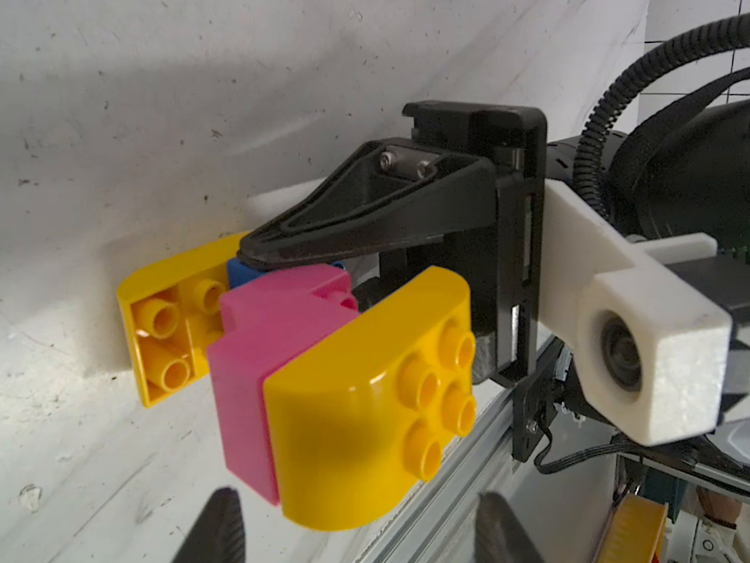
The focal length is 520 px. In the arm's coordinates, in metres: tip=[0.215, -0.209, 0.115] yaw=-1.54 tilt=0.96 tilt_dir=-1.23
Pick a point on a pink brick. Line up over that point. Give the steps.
Pink brick: at (293, 306)
Going straight down, the gripper lands at: (318, 488)
Offset right in the image ~ 0.024 m, after correcting for the viewing angle (in raw pixels, the point is left of the landing spot)
Offset up in the image ~ 0.021 m
Image right, in the arm's axes = (cos(yaw), sin(yaw)) = (cos(-1.54), sin(-1.54)) = (0.031, -1.000)
Image up, in the arm's axes = (-sin(yaw), cos(yaw)) = (1.000, 0.031)
Move = offset right * image right + offset up * image up = 0.024 * (0.031, -1.000) + 0.021 * (1.000, 0.031) = (0.022, -0.023) m
Target = tip + move = (0.215, -0.209) + (0.022, -0.023) = (0.237, -0.232) m
Length of the move = sqrt(0.022**2 + (-0.023)**2) = 0.032 m
Lined up before the move (within 0.02 m)? 0.032 >= 0.02, so no
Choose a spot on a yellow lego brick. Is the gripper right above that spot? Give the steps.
Yellow lego brick: at (370, 402)
Going straight down, the gripper lands at: (318, 488)
Offset right in the image ~ 0.008 m
Offset up in the image ~ 0.017 m
Image right, in the arm's axes = (cos(yaw), sin(yaw)) = (cos(-1.54), sin(-1.54)) = (0.031, -1.000)
Image up, in the arm's axes = (-sin(yaw), cos(yaw)) = (1.000, 0.031)
Move = offset right * image right + offset up * image up = 0.008 * (0.031, -1.000) + 0.017 * (1.000, 0.031) = (0.017, -0.007) m
Target = tip + move = (0.215, -0.209) + (0.017, -0.007) = (0.232, -0.216) m
Length of the move = sqrt(0.017**2 + (-0.007)**2) = 0.018 m
Lined up (within 0.02 m)? 0.018 < 0.02, so yes
